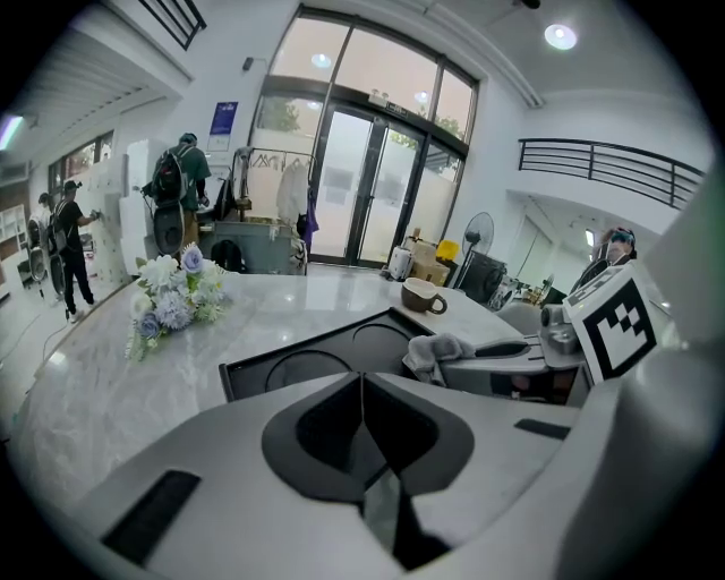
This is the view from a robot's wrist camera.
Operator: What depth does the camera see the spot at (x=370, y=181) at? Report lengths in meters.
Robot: 2.337
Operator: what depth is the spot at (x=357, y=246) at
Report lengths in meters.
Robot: 2.763
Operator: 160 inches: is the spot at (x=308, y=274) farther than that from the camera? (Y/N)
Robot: N
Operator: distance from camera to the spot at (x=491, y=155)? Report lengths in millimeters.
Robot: 2199
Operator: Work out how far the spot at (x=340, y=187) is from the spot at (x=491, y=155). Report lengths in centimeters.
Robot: 284.6
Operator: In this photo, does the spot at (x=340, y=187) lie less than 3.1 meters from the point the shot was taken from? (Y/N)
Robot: Y
